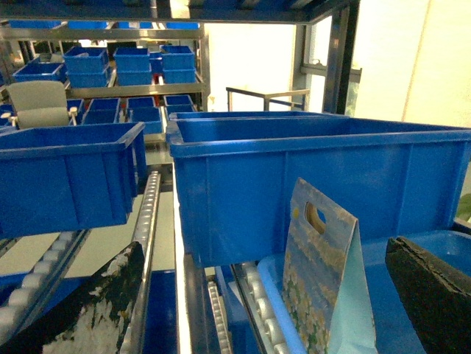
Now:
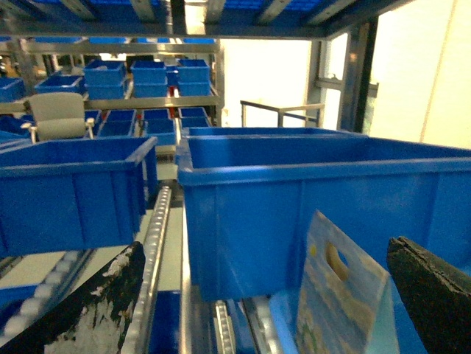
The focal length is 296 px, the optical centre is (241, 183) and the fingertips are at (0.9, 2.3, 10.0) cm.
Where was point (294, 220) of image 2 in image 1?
[278, 189]
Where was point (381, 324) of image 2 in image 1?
[352, 264]
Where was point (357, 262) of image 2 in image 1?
[333, 215]
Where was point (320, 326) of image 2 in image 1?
[303, 278]
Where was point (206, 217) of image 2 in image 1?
[197, 187]
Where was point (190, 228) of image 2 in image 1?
[182, 200]
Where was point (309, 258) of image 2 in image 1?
[293, 221]
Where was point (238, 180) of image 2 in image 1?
[227, 152]
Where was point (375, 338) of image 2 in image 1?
[347, 275]
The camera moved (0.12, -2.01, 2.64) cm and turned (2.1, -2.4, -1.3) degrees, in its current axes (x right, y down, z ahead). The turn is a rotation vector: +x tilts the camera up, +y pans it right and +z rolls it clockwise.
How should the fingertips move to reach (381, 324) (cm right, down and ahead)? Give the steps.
Same point in image 1: (352, 264)
Lens distortion: small
With the camera's turn undone = (352, 264) rotated by (-2.1, 2.4, 1.3) degrees = (366, 280)
Parallax in y = 280 - 324 = -44 px
Pixels from centre = 280 - 183 = 97 px
Depth = (focal length · move down - pixels from centre · move ahead) / parallax = (296 · (-2.01) - 97 · 2.64) / (-44) = (-594.96 - 256.08) / (-44) = -851.04 / (-44) = 19.3 cm
Right of the camera ≈ 9.3 cm
Down from the camera ≈ 9.3 cm
Offset = (right, down, depth) - fingertips = (9.3, 9.3, 19.3) - (0.9, 2.3, 10.0) = (8.4, 7.0, 9.3) cm
Would closing now pinch that exact spot? no
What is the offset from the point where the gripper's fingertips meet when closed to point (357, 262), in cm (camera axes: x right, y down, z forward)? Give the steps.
Same point in image 1: (333, 215)
Lens distortion: small
With the camera's turn undone = (333, 215) rotated by (-2.1, 2.4, 1.3) degrees = (346, 229)
Parallax in y = 229 - 262 = -33 px
Pixels from centre = 229 - 183 = 46 px
Depth = (focal length · move down - pixels from centre · move ahead) / parallax = (296 · (-2.01) - 46 · 2.64) / (-33) = (-594.96 - 121.44) / (-33) = -716.4 / (-33) = 21.7 cm
Right of the camera = (x - centre x) · depth / focal length = (357 - 241) · 21.7 / 296 = 8.5 cm
Down from the camera = (y - centre y) · depth / focal length = (262 - 183) · 21.7 / 296 = 5.8 cm
Offset = (right, down, depth) - fingertips = (8.5, 5.8, 21.7) - (0.9, 2.3, 10.0) = (7.6, 3.5, 11.7) cm
Would closing now pinch that exact spot? no
